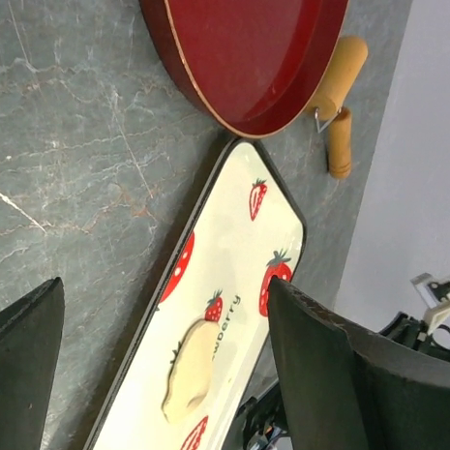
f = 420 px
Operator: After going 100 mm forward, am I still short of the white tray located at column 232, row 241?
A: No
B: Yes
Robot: B: Yes
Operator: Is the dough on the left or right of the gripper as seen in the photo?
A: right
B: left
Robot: A: right
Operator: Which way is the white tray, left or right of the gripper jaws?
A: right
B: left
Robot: A: right
